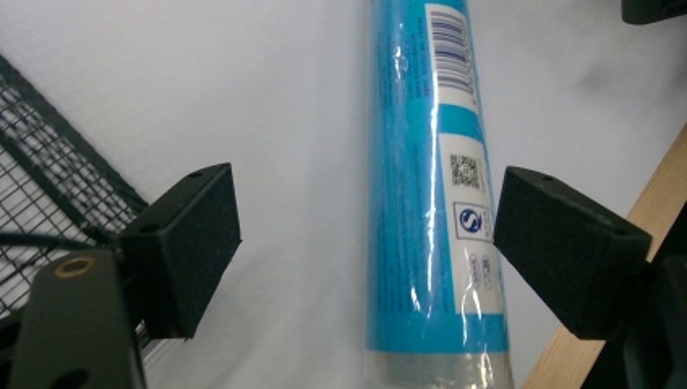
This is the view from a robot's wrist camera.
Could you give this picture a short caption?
A shiny blue cylindrical package lies between the black fingers of a gripper.
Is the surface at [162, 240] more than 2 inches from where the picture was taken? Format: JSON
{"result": true}
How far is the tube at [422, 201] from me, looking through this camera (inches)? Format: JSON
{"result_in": 5.8}
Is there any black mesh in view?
Yes, on the left.
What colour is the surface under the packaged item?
White or light grey.
